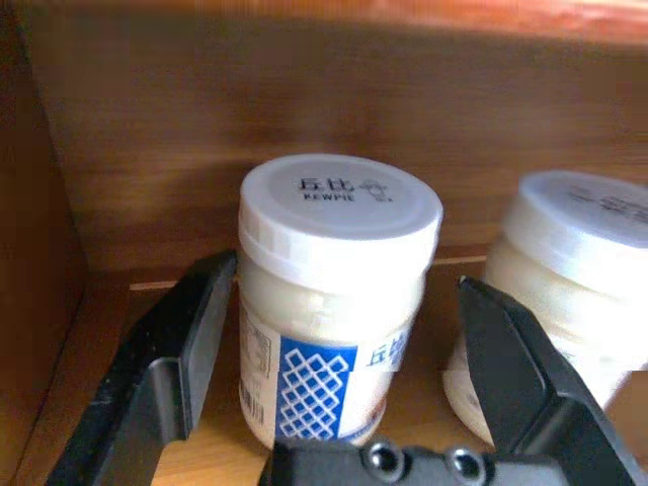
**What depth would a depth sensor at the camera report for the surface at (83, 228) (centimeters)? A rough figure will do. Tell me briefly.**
Estimated at 19 centimetres.

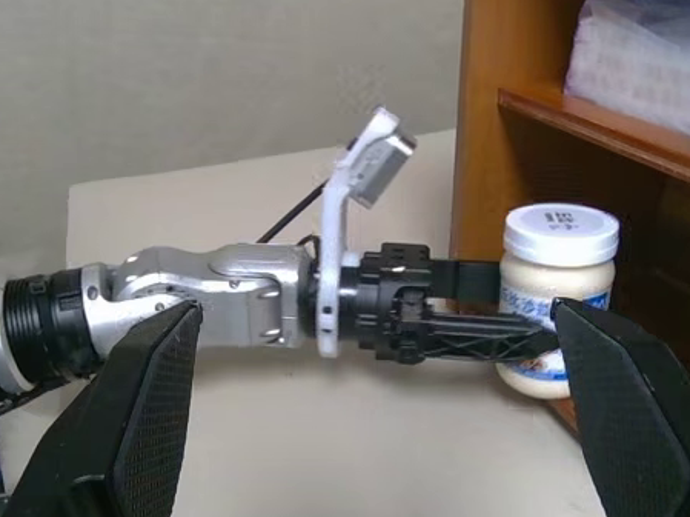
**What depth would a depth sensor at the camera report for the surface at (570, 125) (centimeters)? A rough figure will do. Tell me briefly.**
Estimated at 29 centimetres.

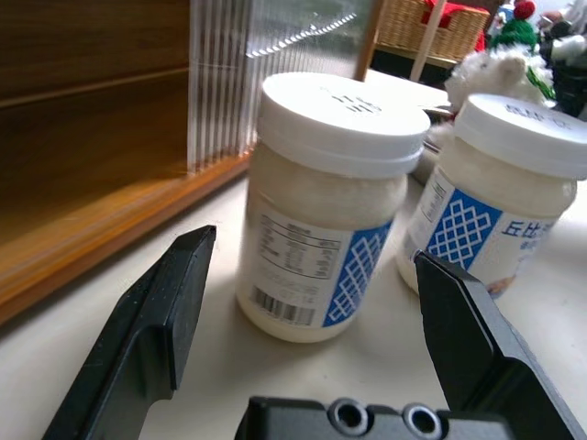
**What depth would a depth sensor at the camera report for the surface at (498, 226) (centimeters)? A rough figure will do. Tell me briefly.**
Estimated at 15 centimetres.

